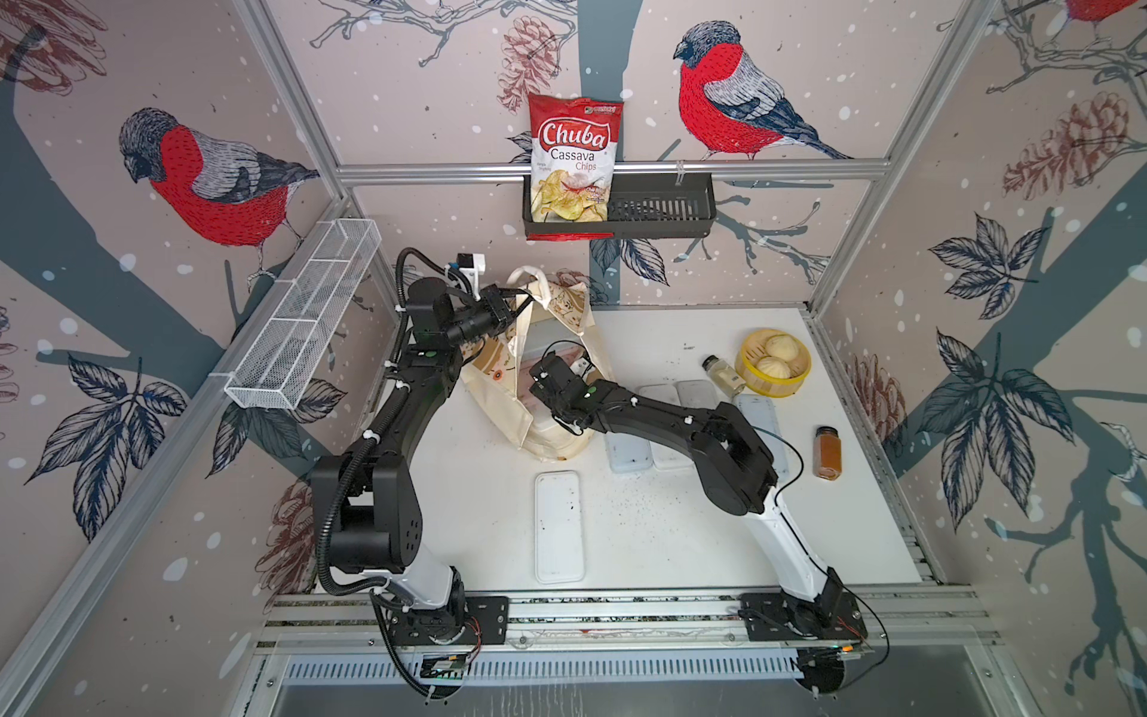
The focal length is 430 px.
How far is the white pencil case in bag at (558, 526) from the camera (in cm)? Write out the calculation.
Edges: (535, 527), (581, 525)
Physical size ≈ 8.9 cm
Apparent size = √((581 − 535)² + (527 − 525)²) = 46 px
Distance = focal length × physical size ÷ apparent size = 430 × 8.9 ÷ 46 = 83.2 cm
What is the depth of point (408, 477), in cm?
47.2
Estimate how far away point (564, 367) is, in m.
0.755
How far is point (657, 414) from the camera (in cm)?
63.2
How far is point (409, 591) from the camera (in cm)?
56.0
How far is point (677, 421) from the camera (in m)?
0.604
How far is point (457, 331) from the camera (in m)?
0.705
